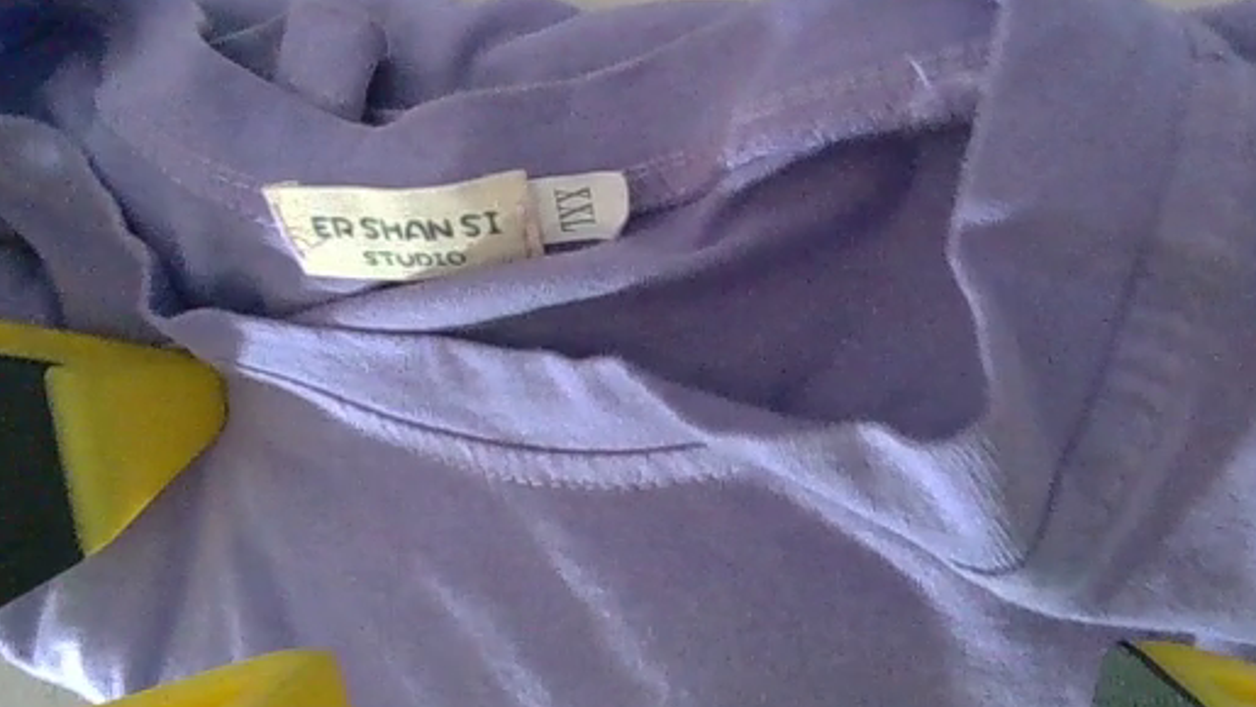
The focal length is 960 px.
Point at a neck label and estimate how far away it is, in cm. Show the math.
Location: (437, 220)
Edge pixels: (286, 237), (627, 218)
Apparent size = √((627 − 286)² + (237 − 218)²) = 342 px
True size ≈ 5.3 cm
Distance from the camera = focal length × true size / apparent size = 960 × 5.3 / 342 = 14.9 cm
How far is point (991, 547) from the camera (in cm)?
11.3
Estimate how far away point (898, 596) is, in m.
0.137
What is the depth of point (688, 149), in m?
0.133
